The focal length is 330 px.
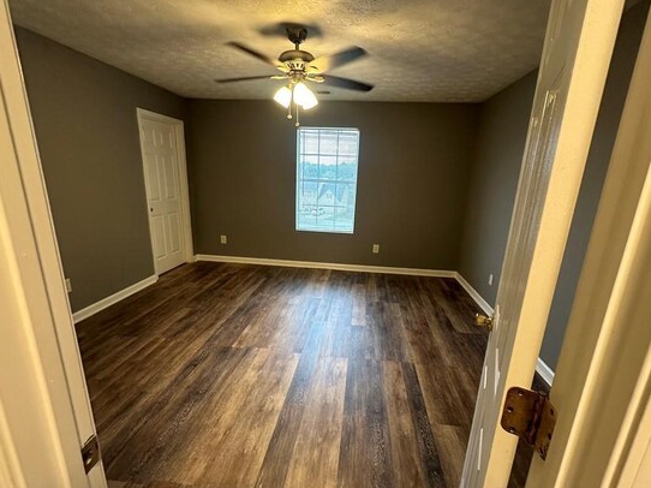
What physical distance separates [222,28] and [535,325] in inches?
103

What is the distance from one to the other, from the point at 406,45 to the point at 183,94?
3.14 meters

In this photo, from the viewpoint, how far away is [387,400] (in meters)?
2.06

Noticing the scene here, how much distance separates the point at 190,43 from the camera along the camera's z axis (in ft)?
8.56

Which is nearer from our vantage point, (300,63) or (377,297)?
(300,63)

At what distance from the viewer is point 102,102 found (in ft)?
10.6

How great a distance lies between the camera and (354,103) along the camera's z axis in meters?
4.37

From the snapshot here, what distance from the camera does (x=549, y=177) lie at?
0.48m

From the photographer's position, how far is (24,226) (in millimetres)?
523

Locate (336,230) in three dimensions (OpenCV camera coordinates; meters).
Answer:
(0.17, -0.19, 4.84)

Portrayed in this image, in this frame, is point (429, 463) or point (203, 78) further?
point (203, 78)

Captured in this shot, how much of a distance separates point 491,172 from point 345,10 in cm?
248

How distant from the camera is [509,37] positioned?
2268 millimetres

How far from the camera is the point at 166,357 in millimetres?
2486

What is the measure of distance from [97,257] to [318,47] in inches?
111

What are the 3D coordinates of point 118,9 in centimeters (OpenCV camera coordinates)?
(-129, -145, 212)

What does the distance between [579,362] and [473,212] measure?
407 centimetres

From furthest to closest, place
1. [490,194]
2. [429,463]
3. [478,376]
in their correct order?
[490,194], [478,376], [429,463]

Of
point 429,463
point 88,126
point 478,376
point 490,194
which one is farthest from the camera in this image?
point 490,194

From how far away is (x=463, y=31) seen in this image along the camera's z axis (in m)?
2.21

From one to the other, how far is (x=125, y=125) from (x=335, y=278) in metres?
2.98

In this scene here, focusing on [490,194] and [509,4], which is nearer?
[509,4]

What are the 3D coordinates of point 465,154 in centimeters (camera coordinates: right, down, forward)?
(186, -117, 434)
